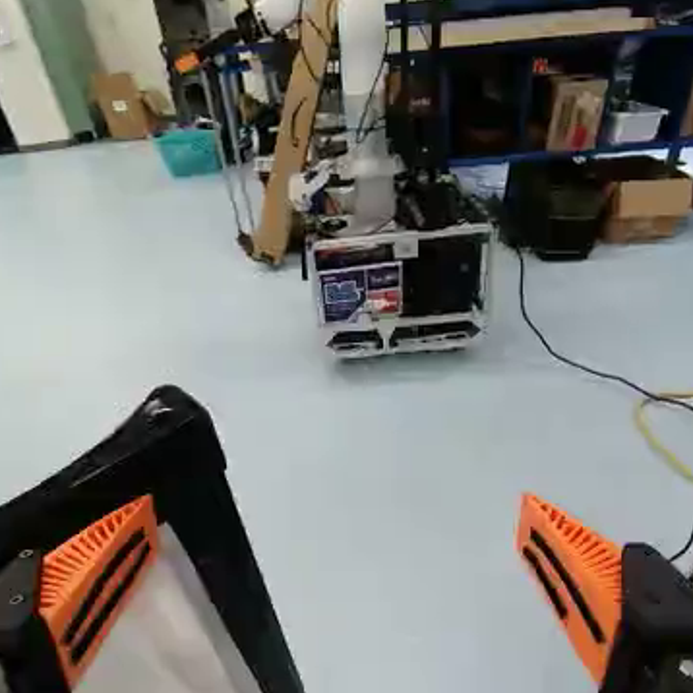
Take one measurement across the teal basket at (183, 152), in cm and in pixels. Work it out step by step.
Physical span ≈ 46.3 cm
Endpoints: (161, 156), (215, 148)
Span in pixels = √((215 − 161)² + (156 − 148)²) = 55 px
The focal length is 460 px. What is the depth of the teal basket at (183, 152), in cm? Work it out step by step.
Depth = focal length × physical span ÷ span in pixels = 460 × 46.3 ÷ 55 = 387.2 cm
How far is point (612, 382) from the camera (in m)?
1.436
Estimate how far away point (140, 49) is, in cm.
556.2
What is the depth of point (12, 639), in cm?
10.6
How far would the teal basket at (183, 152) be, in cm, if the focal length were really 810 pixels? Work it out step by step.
Depth = focal length × physical span ÷ span in pixels = 810 × 46.3 ÷ 55 = 681.9 cm
